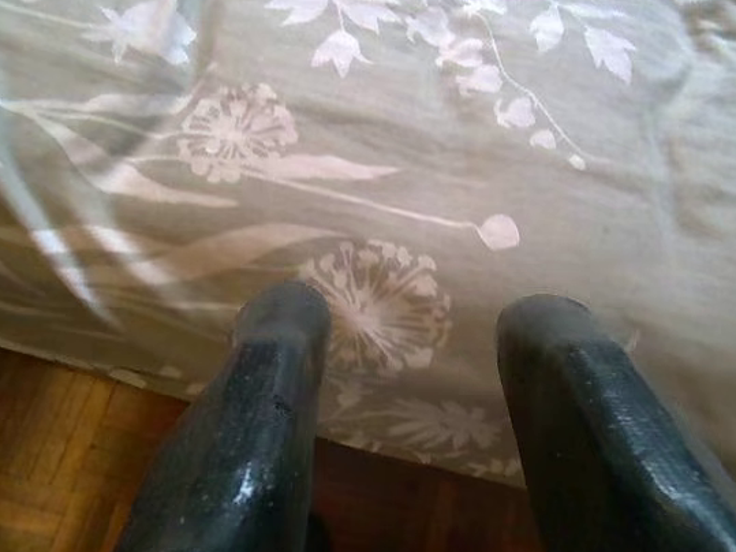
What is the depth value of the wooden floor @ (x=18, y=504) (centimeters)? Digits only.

60.7

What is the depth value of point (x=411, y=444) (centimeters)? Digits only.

38.5

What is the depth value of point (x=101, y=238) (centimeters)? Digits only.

27.2

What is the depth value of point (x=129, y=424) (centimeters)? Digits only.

64.9

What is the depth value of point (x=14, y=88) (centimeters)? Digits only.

26.9

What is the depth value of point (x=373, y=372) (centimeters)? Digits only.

29.4

